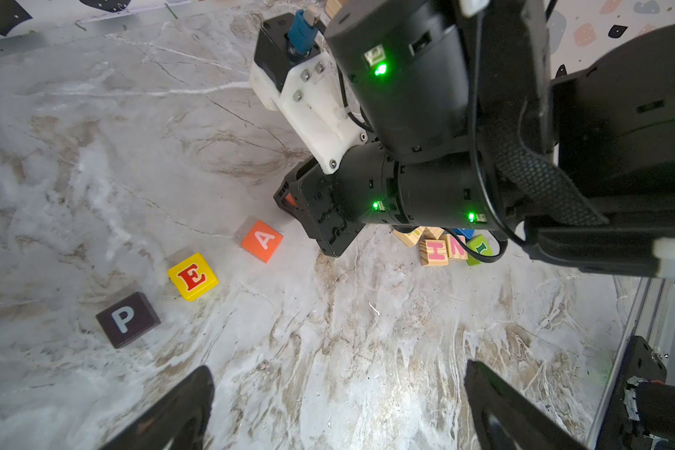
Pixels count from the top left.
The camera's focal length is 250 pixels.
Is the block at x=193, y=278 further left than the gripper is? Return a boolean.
True
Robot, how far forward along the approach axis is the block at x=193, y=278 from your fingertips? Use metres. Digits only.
0.114
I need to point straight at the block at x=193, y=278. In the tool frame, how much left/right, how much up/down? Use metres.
left: 0.125, then down: 0.041
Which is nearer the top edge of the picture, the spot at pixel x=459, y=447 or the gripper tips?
The gripper tips
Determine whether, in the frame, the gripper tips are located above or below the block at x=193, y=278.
Below
